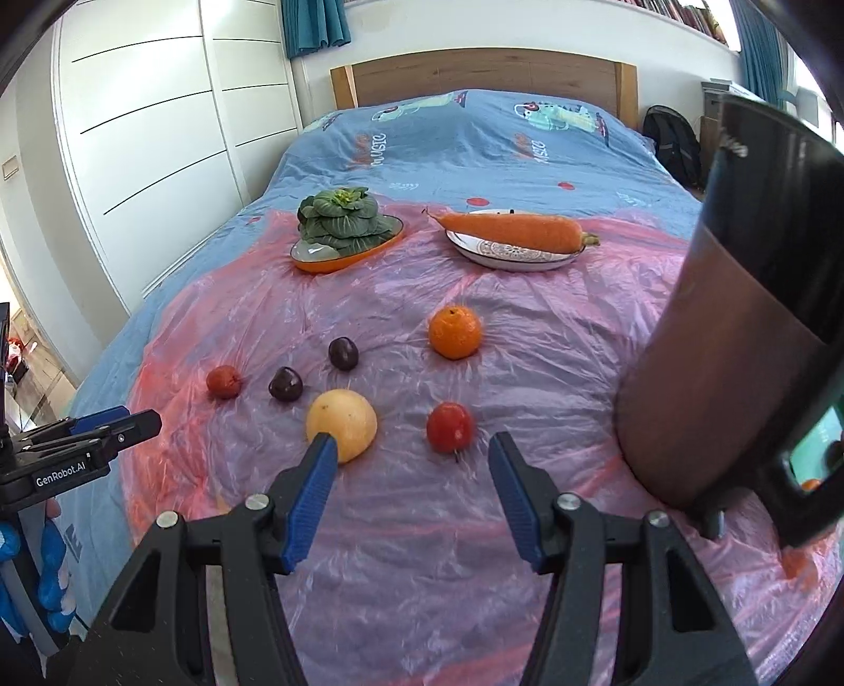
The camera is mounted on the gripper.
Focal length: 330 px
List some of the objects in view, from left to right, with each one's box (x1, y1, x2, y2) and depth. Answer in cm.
- red cherry tomato: [206, 365, 242, 399]; 26.0 cm
- dark purple fruit: [268, 367, 303, 402]; 25.4 cm
- orange plate: [291, 222, 404, 274]; 39.5 cm
- green leafy vegetable: [298, 187, 401, 256]; 40.3 cm
- yellow round fruit: [305, 389, 377, 463]; 20.8 cm
- dark purple fruit: [329, 337, 359, 371]; 26.9 cm
- red cherry tomato: [426, 402, 475, 453]; 20.1 cm
- orange carrot: [435, 213, 600, 254]; 34.7 cm
- white patterned plate: [446, 209, 583, 272]; 36.4 cm

